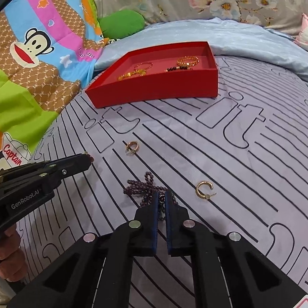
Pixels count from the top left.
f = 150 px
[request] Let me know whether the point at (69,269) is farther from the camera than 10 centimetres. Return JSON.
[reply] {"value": false}
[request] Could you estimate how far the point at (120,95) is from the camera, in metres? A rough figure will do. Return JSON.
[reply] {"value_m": 0.25}
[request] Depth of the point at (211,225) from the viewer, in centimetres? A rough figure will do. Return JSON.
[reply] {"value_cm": 11}
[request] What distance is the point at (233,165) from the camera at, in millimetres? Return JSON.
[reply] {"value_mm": 140}
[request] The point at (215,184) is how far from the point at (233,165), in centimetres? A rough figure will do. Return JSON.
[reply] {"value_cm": 3}
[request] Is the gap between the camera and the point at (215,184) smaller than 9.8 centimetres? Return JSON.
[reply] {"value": false}
